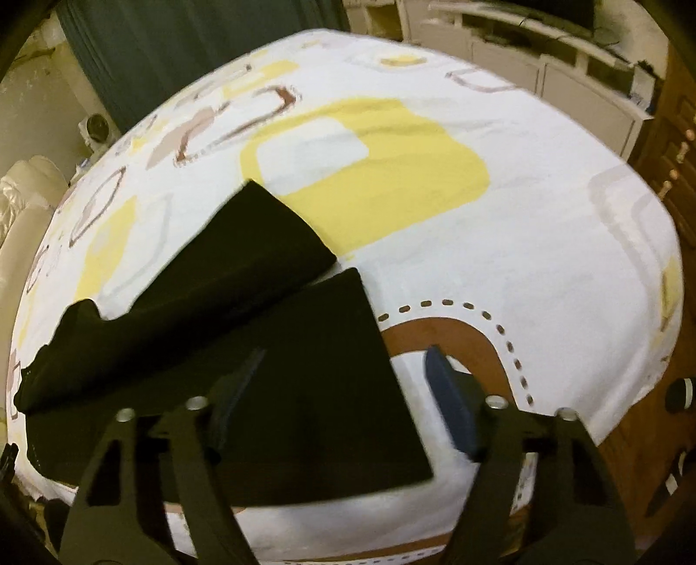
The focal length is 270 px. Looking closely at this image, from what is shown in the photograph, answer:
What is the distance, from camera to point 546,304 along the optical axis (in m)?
0.134

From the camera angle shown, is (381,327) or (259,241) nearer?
(381,327)

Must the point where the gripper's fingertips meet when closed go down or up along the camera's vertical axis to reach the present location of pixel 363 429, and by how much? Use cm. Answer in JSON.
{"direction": "down", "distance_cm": 4.1}

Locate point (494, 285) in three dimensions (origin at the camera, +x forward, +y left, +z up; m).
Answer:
(0.149, -0.091, -0.004)

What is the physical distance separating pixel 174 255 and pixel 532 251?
0.286 m

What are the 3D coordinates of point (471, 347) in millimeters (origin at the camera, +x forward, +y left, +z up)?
(136, -69, -38)

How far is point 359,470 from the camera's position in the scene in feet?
0.362

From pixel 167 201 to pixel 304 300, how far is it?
0.234 metres

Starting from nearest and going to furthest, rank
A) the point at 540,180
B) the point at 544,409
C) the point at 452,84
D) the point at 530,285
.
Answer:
1. the point at 544,409
2. the point at 530,285
3. the point at 540,180
4. the point at 452,84

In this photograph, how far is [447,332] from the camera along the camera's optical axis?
0.471ft

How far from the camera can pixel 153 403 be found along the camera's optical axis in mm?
140

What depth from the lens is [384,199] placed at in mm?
197

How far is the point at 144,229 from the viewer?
0.807 ft

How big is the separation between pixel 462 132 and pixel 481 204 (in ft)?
0.322

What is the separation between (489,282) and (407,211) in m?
0.077

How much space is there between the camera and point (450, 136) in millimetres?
217

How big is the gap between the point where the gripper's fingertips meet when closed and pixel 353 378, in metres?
0.019

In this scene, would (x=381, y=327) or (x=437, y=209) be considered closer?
(x=381, y=327)

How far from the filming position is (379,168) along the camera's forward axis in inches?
8.38

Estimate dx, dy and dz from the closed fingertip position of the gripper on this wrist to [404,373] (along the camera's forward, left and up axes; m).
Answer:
(0.008, -0.029, -0.015)

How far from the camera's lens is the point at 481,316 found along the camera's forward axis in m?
0.143

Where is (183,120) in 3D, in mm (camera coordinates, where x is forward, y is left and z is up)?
(439, 371, 356)

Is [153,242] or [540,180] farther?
[153,242]

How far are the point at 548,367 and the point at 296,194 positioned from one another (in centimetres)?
22.5

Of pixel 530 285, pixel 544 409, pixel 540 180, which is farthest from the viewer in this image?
pixel 540 180

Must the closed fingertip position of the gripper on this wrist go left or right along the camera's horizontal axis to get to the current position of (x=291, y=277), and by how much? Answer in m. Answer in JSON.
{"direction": "left", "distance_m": 0.038}

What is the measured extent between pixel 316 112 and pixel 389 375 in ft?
0.915
